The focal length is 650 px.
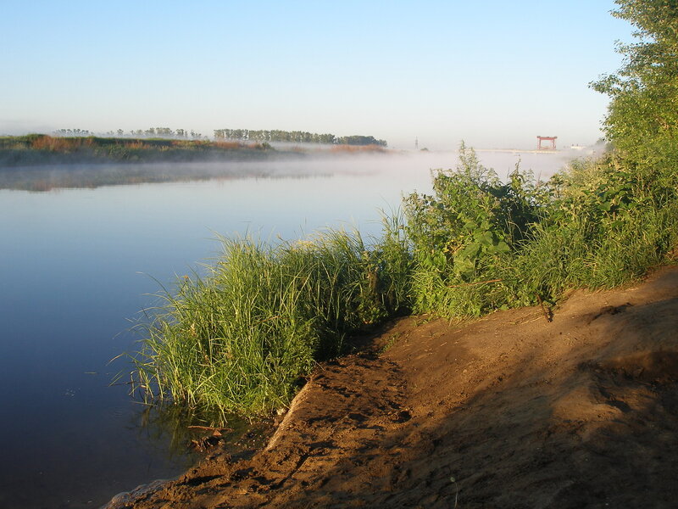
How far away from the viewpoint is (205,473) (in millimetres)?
4629

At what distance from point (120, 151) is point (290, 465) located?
1565 inches

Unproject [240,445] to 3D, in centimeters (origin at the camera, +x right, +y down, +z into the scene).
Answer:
(-84, 162, 551)

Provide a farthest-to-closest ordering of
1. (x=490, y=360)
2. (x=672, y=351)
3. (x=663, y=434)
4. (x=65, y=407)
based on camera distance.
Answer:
(x=65, y=407) > (x=490, y=360) > (x=672, y=351) > (x=663, y=434)

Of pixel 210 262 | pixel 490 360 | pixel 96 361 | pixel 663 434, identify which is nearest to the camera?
pixel 663 434

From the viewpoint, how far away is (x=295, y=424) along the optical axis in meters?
5.18

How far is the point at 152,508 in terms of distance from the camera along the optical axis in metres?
4.29

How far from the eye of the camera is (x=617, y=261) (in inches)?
241

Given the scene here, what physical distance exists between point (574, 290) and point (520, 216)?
5.10 feet

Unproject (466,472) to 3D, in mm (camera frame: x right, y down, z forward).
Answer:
(670, 1146, 3410)

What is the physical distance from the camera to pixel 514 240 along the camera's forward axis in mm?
7254

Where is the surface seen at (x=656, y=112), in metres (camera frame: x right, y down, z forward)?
(7.76, -3.47, 15.88)

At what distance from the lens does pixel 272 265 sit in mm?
7133

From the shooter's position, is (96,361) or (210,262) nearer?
(96,361)

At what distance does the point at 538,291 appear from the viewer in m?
6.41

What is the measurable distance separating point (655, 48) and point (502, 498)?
18039 millimetres

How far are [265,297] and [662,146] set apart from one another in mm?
7444

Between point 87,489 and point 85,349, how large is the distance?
3320 mm

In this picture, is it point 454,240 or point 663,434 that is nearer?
point 663,434

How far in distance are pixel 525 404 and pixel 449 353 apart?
1766mm

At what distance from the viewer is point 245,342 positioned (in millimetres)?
6297

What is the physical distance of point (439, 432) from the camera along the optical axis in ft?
14.2
